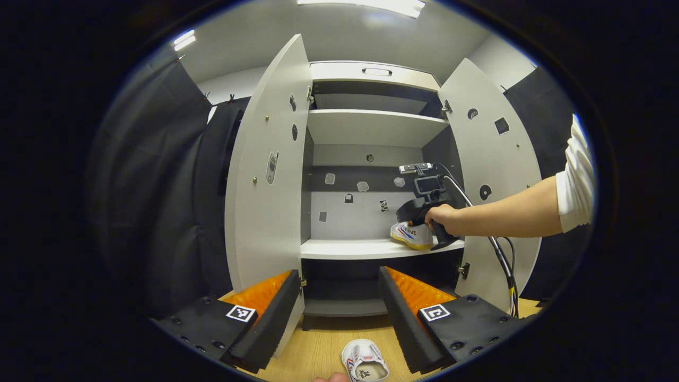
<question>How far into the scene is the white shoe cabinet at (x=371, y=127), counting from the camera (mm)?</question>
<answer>579</answer>
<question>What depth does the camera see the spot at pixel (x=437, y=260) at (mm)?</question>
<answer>535</answer>
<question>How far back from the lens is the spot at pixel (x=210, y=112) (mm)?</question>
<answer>922</answer>
